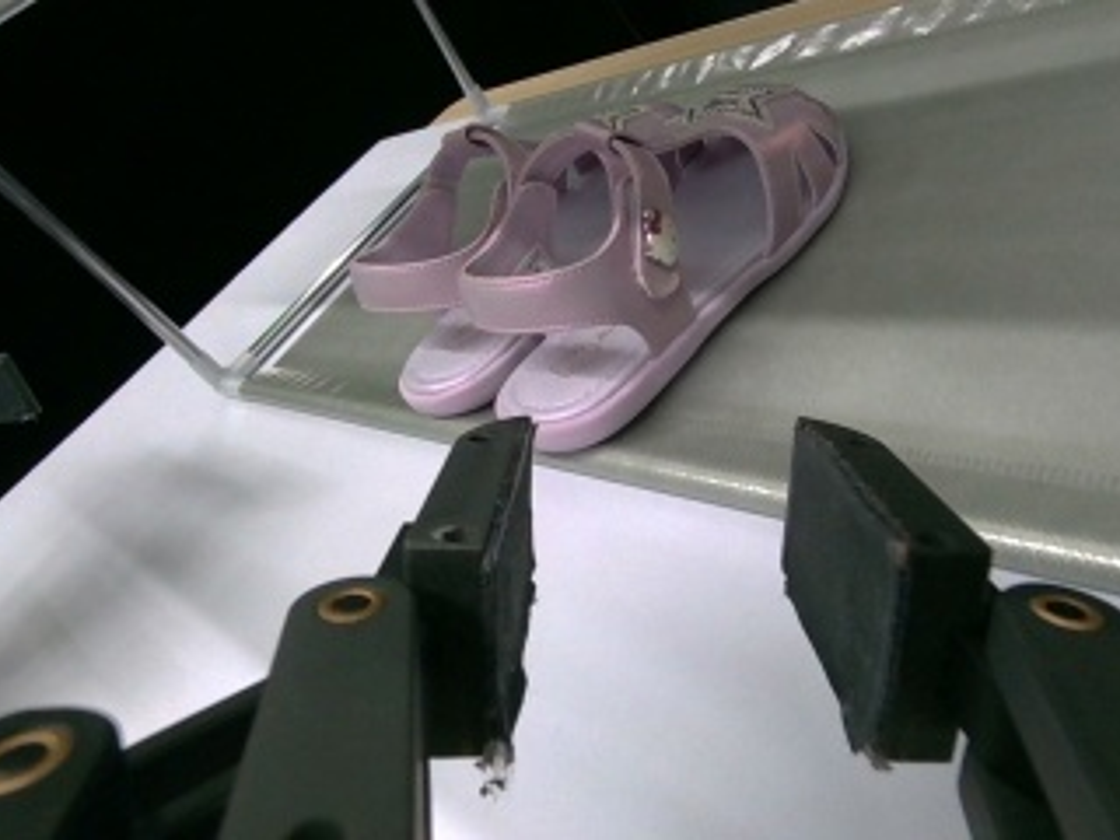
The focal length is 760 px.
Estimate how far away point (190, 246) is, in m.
1.063
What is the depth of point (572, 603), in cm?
21.0
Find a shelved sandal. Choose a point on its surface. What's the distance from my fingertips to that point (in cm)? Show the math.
Where the fingertips would meet: pixel (647, 464), depth ≈ 11.2 cm
Shelved sandal: pixel (621, 285), depth ≈ 21.0 cm
Forward = object depth - fingertip depth = 21.0 - 11.2 = 9.8 cm
Right of the fingertips ≈ 0.1 cm
Down from the fingertips ≈ -4.4 cm
Total distance = √(forward² + right² + down²) = √(9.8² + 0.1² + (-4.4)²) = 10.7 cm
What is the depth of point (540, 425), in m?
0.232
